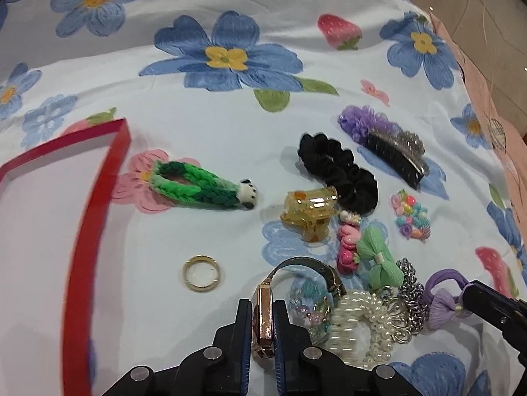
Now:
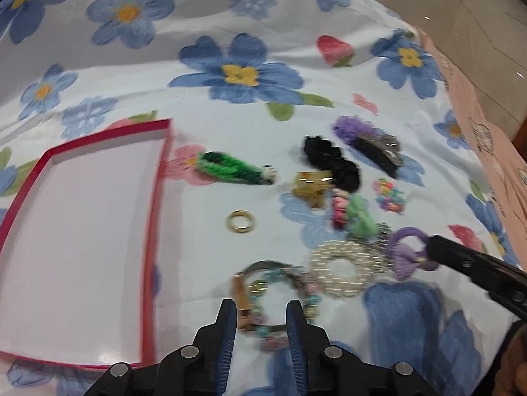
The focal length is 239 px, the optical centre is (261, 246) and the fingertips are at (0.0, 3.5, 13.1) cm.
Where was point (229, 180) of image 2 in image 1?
[191, 204]
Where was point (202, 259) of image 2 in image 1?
[147, 335]
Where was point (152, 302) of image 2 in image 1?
[89, 394]
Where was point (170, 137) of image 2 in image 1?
[124, 142]
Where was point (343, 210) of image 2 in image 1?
[353, 248]
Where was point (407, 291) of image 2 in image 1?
[436, 368]
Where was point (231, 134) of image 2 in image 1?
[205, 133]
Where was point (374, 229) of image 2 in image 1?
[396, 278]
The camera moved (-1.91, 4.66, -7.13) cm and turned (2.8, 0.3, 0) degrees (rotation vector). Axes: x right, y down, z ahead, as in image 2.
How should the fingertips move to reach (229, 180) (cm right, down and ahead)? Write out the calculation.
Same point in image 1: (191, 204)
Lens distortion: small
Corrected for the turn = (191, 204) rotated by (-2.8, -0.3, 0) degrees = (190, 216)
Parallax in x = 190 − 229 = -39 px
Pixels from centre = 190 − 261 = -71 px
Depth = (focal length × move right − pixels from centre × move ahead) ÷ parallax = (239 × (-1.91) − (-71) × (-7.13)) ÷ (-39) = (-456.49 − 506.23) ÷ (-39) = -962.72 ÷ (-39) = 24.7 cm
Right of the camera ≈ -3.4 cm
Down from the camera ≈ -7.0 cm
From the fingertips = (right, down, depth) − fingertips = (-3.4, -7.0, 24.7) − (0.0, 3.5, 13.1) = (-3.4, -10.5, 11.6) cm
Is that point where the fingertips would close? no
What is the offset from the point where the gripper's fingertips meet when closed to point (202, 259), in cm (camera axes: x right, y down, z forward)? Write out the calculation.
Same point in image 1: (147, 335)
Lens distortion: too large to triangulate
Depth ≈ 18.8 cm
Right of the camera = (x − centre x) × depth ÷ focal length = (202 − 261) × 18.8 ÷ 239 = -4.6 cm
Down from the camera = (y − centre y) × depth ÷ focal length = (259 − 246) × 18.8 ÷ 239 = 1.0 cm
From the fingertips = (right, down, depth) − fingertips = (-4.6, 1.0, 18.8) − (0.0, 3.5, 13.1) = (-4.6, -2.5, 5.7) cm
Is that point where the fingertips would close? no
